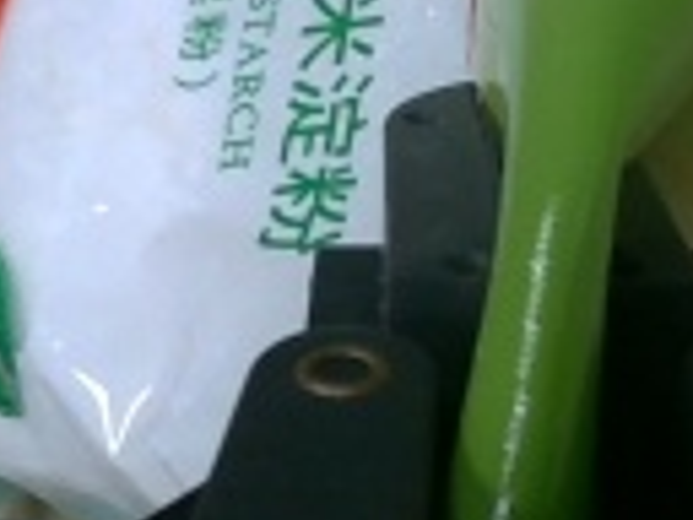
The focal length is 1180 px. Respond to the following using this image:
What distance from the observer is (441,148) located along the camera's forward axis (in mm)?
101

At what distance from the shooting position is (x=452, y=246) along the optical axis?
0.279ft

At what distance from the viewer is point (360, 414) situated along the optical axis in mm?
71

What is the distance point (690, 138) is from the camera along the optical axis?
0.530 ft

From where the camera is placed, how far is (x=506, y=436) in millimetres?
73

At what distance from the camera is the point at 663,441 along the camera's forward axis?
0.256 feet

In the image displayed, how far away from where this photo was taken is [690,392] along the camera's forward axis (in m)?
0.073

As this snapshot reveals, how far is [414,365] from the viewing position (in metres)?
0.075
